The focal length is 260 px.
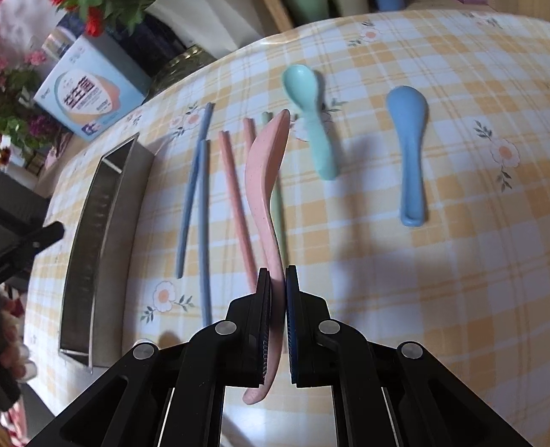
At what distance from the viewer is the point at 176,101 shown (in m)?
0.371

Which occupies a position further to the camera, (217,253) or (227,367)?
(217,253)

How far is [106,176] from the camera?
32.7cm

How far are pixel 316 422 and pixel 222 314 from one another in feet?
0.351

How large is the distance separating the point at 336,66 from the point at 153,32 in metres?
0.504

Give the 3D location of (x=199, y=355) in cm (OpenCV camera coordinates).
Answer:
(-2.1, 3.7, 6.5)

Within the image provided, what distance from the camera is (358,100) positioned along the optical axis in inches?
8.84

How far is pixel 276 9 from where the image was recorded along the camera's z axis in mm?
273

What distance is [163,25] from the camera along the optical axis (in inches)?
18.68

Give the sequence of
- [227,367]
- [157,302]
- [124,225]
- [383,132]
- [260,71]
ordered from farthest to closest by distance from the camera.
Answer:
[260,71], [124,225], [157,302], [383,132], [227,367]

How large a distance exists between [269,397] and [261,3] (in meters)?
0.478

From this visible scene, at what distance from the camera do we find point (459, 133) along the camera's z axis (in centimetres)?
17.0

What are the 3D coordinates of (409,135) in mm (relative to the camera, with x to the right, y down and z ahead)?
(105, -68, 178)

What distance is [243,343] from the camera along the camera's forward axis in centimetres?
7.3

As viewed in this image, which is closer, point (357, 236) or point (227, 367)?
point (227, 367)

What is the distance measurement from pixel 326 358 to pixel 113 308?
0.790 ft

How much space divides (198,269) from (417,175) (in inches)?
7.49

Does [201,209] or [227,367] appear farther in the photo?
[201,209]

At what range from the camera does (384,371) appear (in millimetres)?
65

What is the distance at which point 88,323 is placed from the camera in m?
0.255

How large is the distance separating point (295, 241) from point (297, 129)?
0.112m

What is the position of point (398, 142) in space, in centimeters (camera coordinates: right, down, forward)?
(10.1, -6.6, 19.0)

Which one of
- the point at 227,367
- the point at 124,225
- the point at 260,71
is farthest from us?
the point at 260,71
